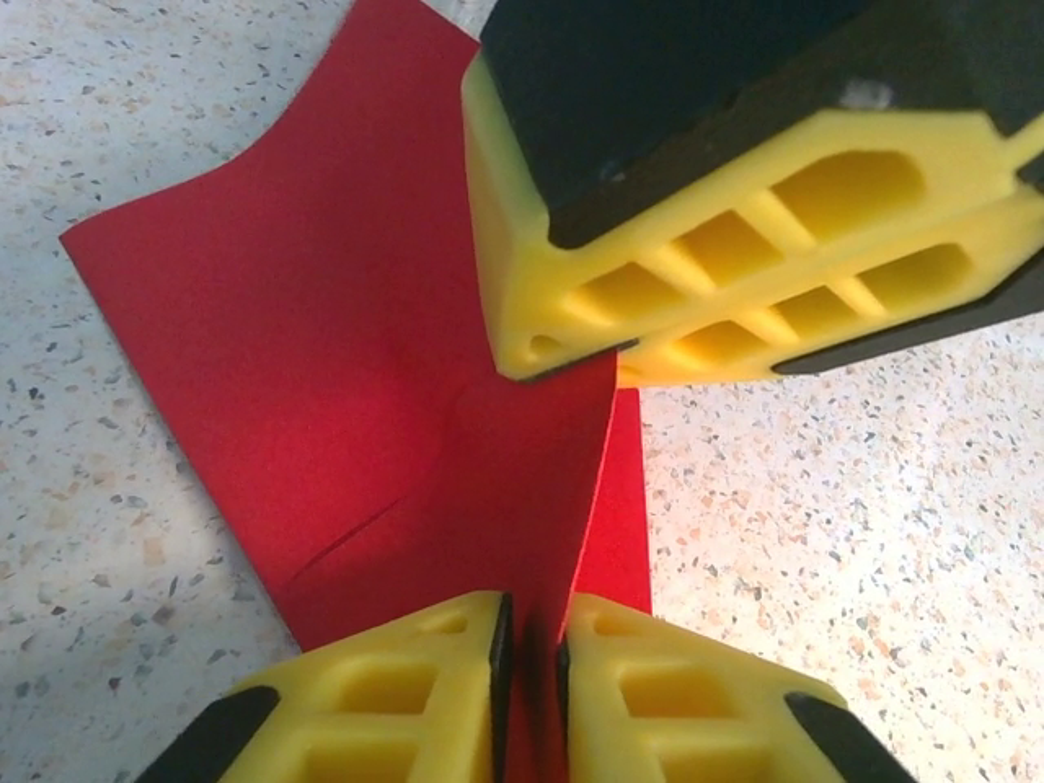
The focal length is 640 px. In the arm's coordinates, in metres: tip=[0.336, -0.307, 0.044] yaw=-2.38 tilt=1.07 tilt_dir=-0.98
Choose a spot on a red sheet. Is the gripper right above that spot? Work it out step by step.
Red sheet: pixel (287, 294)
Where the gripper would land: (530, 623)
Error right in the image ≈ -0.049 m
Error up in the image ≈ 0.073 m
Image right, in the arm's axes = (cos(yaw), sin(yaw)) = (cos(-2.38), sin(-2.38)) = (-0.724, -0.690)
Image up, in the arm's axes = (-sin(yaw), cos(yaw)) = (0.690, -0.724)
Move = error right × image right + error up × image up = -0.049 × (-0.724, -0.690) + 0.073 × (0.690, -0.724) = (0.086, -0.019) m
New position = tip + move = (0.336, -0.307) + (0.086, -0.019) = (0.422, -0.326) m
Distance to move = √(0.086² + (-0.019)²) = 0.088 m
Lined up (within 0.02 m)? 0.088 ≥ 0.02, so no
